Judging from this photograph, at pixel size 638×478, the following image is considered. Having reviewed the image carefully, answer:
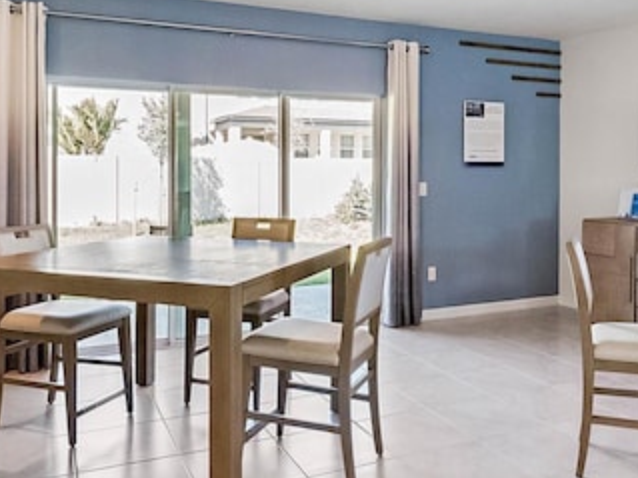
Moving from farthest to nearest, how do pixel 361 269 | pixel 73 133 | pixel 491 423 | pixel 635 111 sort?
pixel 635 111, pixel 73 133, pixel 491 423, pixel 361 269

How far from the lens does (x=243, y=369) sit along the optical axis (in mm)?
2316

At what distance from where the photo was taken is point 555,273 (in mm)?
6003

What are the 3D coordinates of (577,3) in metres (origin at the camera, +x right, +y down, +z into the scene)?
(1.84, -1.69, 4.47)

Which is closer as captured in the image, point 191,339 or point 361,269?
point 361,269

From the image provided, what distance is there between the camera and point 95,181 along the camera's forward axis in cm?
438

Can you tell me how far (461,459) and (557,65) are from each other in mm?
4244

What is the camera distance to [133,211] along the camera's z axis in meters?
4.49

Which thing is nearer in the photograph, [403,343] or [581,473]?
[581,473]

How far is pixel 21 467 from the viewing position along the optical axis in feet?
8.91

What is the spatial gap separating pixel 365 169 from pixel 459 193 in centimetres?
88

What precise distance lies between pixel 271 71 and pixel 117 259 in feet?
7.89

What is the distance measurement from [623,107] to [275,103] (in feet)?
9.48

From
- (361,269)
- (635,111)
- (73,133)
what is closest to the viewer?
(361,269)

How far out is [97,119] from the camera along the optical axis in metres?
4.35

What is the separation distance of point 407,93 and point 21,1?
280 centimetres

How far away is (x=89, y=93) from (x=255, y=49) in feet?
3.97

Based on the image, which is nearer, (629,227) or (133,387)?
(133,387)

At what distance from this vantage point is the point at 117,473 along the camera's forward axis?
2657 millimetres

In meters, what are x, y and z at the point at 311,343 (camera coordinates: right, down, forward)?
(-0.03, 0.39, 2.50)

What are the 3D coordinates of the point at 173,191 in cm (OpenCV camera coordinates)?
(-103, -35, 456)

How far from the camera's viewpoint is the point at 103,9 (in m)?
4.19

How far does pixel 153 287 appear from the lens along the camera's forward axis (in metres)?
2.26
